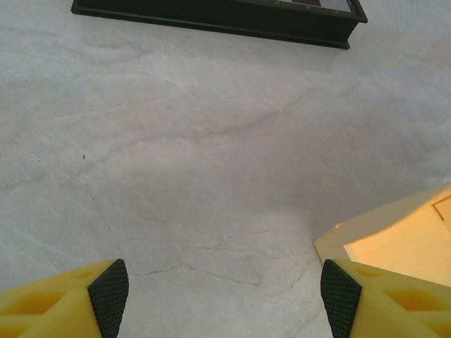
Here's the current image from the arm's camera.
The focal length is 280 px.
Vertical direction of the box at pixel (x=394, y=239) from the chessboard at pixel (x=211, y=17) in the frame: down
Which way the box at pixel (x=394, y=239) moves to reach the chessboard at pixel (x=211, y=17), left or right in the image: left.
